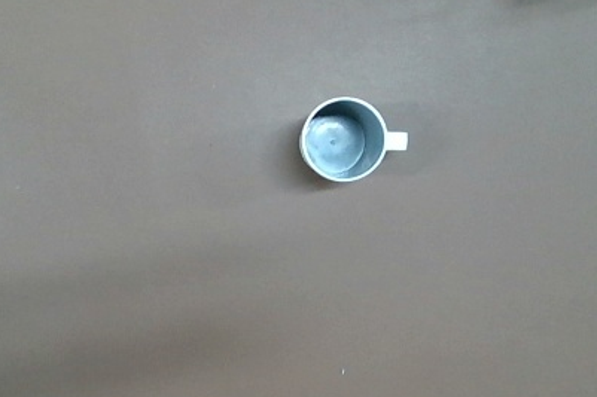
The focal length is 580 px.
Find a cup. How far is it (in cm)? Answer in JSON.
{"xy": [346, 136], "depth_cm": 64.9}
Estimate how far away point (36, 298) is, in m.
0.69
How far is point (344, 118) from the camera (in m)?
0.64
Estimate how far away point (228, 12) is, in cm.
63.1
